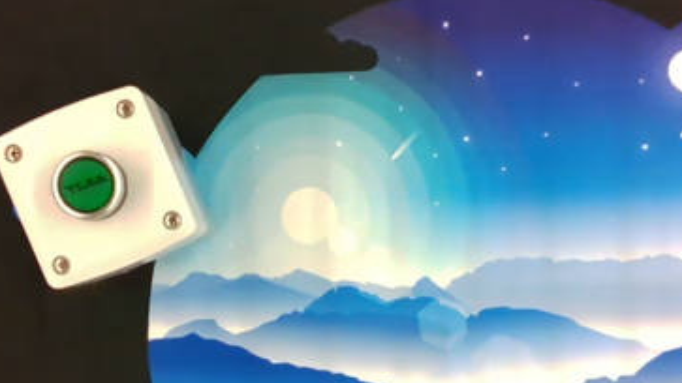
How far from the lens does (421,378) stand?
1.448 feet

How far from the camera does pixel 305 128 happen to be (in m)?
0.447

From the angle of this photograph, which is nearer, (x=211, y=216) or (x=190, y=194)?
(x=190, y=194)

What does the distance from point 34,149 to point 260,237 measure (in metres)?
0.124

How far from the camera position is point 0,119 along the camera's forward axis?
441mm

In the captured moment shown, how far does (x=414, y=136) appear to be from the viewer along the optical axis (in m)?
0.448

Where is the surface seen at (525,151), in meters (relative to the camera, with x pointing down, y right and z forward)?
(-0.021, 0.096, 0.449)

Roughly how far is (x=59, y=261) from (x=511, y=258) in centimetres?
22.7

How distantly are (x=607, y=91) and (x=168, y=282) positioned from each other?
9.87 inches

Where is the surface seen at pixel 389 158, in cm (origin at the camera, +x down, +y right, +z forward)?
(-1.7, 2.6, 44.7)

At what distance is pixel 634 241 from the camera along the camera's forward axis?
449mm

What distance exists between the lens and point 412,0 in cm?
45.2

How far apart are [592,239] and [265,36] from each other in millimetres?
201

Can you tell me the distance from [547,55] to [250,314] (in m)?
0.206

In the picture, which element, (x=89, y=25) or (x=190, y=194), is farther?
(x=89, y=25)

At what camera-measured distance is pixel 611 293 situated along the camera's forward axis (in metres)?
0.447

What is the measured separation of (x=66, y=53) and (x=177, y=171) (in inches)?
4.40

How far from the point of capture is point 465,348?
443mm

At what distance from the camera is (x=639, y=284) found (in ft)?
1.468

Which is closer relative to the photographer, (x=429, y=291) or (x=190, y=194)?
(x=190, y=194)

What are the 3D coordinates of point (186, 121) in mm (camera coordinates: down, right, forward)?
(-37, -80, 445)
